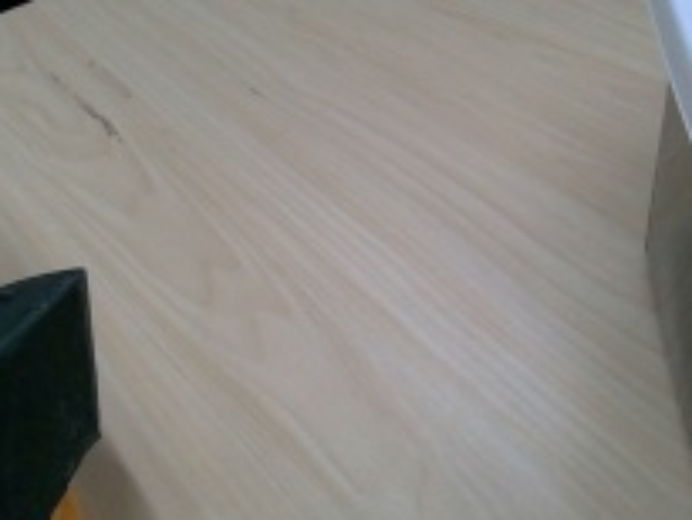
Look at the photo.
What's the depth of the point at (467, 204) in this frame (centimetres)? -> 35.3 centimetres
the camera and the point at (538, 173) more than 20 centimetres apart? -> yes
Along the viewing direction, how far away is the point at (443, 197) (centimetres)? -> 35.8 centimetres
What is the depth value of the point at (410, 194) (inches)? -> 14.2 inches
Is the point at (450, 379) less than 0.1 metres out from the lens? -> no
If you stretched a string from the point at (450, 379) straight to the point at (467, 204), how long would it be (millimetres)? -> 101 millimetres
